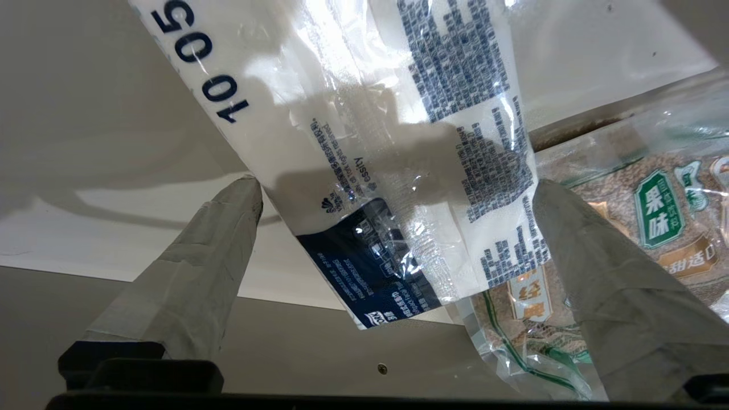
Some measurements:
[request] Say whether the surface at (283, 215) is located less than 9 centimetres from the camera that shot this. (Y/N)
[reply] N.
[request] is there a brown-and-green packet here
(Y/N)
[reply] Y.
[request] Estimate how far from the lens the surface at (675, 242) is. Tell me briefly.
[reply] Roughly 21.3 centimetres.
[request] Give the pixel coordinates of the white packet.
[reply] (364, 143)
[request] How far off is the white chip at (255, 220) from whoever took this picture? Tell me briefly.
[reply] I can't spot any white chip.
